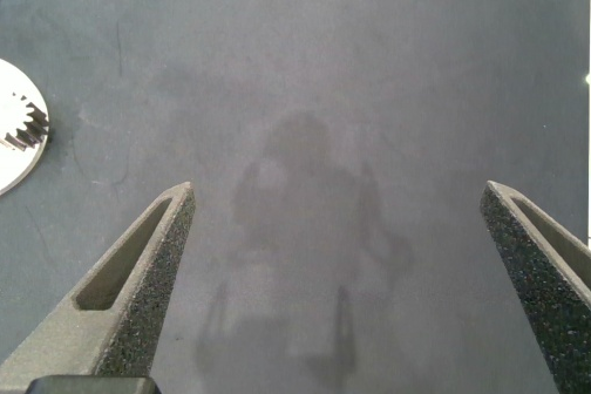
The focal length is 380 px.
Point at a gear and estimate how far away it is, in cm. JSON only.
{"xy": [12, 121], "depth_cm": 29.2}
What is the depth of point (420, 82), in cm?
39.1
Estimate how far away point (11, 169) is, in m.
0.309
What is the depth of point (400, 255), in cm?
34.7
